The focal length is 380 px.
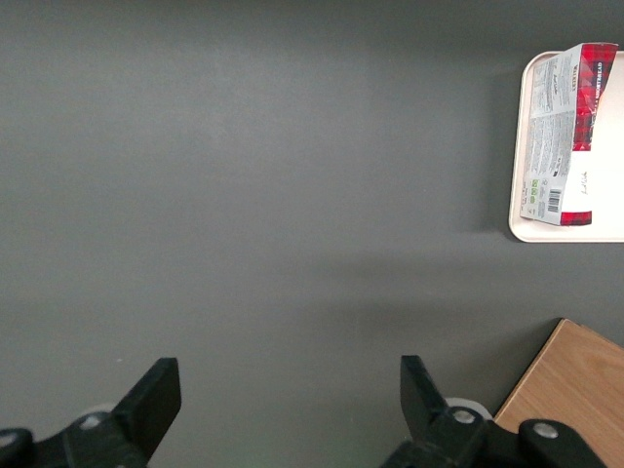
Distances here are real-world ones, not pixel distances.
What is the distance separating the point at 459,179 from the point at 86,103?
0.546 meters

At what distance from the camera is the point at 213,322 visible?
1.951 ft

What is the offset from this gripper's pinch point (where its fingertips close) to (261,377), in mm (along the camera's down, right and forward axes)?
(173, -74, 451)

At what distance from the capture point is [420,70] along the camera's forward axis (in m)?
0.524

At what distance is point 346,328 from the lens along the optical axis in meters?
0.598

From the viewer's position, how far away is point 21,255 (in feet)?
1.877

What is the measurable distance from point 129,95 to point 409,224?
44.2cm

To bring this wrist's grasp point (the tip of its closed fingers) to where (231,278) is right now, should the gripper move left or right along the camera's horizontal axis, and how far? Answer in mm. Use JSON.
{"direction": "left", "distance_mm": 116}

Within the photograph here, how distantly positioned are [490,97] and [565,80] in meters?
0.092

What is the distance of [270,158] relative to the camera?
546 millimetres

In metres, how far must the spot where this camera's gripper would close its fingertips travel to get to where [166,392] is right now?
0.050

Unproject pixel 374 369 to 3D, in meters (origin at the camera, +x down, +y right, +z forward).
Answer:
(0.211, 0.097, 0.612)

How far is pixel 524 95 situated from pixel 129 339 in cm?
69.6

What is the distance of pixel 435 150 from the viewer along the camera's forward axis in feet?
1.788

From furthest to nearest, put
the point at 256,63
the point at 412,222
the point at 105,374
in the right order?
the point at 105,374 > the point at 412,222 > the point at 256,63

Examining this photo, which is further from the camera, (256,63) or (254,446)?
(254,446)

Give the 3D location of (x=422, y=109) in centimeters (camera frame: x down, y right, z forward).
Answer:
(-18.3, 15.2, 53.4)

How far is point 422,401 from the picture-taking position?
0.116 m

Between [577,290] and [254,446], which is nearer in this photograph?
[577,290]

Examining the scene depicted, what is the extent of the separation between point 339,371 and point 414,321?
0.146 m

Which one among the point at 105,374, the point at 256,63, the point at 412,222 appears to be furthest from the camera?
the point at 105,374

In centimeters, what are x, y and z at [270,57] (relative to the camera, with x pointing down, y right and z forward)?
(-25.1, -6.1, 51.9)

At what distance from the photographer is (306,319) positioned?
0.595 meters

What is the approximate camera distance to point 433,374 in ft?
2.016

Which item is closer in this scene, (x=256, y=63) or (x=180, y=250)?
(x=256, y=63)

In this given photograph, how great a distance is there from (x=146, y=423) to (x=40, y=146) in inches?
22.66

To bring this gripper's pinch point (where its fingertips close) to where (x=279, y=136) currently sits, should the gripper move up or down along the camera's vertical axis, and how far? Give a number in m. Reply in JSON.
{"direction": "up", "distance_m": 0.198}
